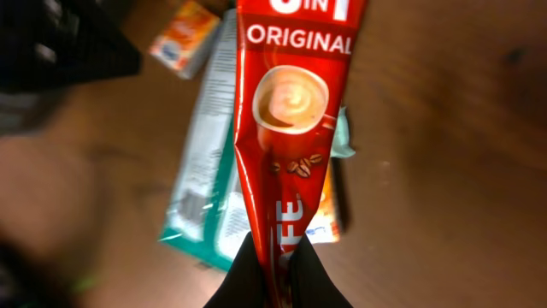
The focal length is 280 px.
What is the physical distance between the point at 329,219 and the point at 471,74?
18.0 cm

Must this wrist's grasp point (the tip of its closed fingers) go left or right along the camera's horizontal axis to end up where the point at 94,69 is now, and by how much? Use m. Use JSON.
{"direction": "left", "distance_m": 0.095}

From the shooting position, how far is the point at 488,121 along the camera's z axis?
234mm

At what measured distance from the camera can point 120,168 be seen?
333 mm

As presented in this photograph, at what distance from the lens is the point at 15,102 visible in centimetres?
34.1

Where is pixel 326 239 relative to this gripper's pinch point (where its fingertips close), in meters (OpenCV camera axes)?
(0.046, 0.036, 0.131)

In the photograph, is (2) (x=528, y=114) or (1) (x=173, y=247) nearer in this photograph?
(2) (x=528, y=114)

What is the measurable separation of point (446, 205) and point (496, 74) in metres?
0.12

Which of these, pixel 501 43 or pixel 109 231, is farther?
pixel 109 231

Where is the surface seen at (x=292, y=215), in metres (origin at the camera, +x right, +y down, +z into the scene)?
(0.006, 0.018, 0.080)

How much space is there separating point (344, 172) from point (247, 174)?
195mm

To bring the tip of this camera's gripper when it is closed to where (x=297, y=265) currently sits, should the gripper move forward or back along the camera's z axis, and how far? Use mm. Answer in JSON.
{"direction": "back", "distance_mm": 25}

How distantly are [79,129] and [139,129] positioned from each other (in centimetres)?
9.7

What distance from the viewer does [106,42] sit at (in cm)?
15.1

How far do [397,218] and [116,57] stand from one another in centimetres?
24.5

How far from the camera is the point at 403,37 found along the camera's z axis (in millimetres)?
264

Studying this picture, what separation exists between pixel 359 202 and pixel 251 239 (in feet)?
0.63

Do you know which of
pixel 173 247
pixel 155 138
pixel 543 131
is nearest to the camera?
pixel 543 131

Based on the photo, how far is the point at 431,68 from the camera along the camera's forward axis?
0.830 feet

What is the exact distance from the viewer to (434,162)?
241mm

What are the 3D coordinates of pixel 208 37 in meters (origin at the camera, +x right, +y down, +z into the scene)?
(-0.068, -0.124, 0.297)

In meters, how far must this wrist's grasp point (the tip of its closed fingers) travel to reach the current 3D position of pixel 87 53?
0.14

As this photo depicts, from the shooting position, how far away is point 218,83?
281 millimetres

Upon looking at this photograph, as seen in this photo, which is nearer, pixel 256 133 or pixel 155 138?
pixel 256 133

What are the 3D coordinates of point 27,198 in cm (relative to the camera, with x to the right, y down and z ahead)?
(-32.7, 6.1, 36.9)

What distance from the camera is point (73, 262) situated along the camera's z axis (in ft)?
1.10

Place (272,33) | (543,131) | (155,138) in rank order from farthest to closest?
(155,138)
(543,131)
(272,33)
